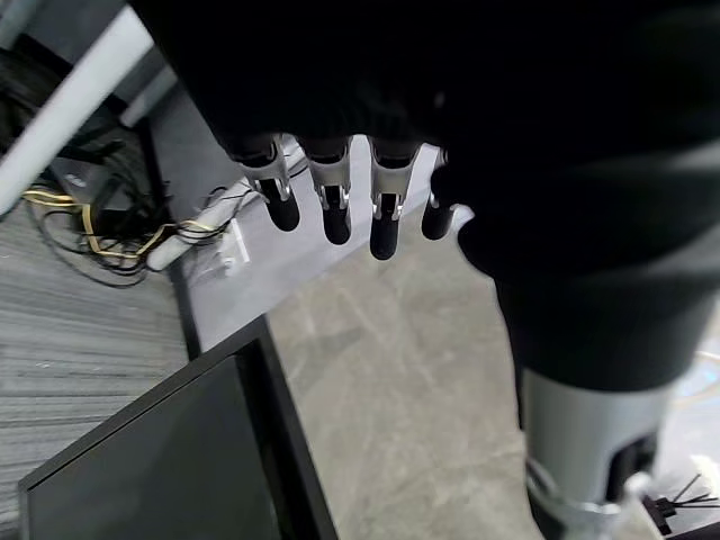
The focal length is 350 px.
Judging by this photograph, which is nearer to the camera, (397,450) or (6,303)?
(397,450)

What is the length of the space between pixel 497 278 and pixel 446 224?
0.096 m

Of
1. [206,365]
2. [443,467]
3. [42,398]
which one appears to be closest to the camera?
[443,467]

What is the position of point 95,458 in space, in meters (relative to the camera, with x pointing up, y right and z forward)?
(-0.165, -0.270, 0.350)

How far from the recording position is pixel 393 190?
5.72 inches

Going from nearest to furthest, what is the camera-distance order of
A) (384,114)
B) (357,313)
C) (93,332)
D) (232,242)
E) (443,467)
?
(384,114) → (443,467) → (357,313) → (93,332) → (232,242)

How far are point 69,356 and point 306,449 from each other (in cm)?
68.5

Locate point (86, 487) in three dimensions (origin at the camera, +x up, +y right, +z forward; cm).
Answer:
(-19.3, -27.7, 34.6)

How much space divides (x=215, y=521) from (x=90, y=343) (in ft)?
2.132

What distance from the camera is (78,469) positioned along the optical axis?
359 mm

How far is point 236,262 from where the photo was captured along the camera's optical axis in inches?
36.49

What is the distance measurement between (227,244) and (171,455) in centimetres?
72.3

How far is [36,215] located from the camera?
77.0 centimetres

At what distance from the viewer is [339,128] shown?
6.9cm

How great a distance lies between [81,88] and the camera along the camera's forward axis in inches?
23.75

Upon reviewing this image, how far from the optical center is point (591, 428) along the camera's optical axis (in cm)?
6.4

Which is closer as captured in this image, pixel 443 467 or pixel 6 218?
pixel 443 467

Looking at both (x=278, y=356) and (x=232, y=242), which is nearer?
(x=278, y=356)

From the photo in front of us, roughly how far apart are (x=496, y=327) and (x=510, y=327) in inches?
6.51

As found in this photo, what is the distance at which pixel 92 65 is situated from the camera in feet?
2.001

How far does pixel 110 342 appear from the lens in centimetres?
76.7

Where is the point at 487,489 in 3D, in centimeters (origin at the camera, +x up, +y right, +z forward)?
(-11.3, 6.8, 20.2)

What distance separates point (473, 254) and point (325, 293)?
219 millimetres
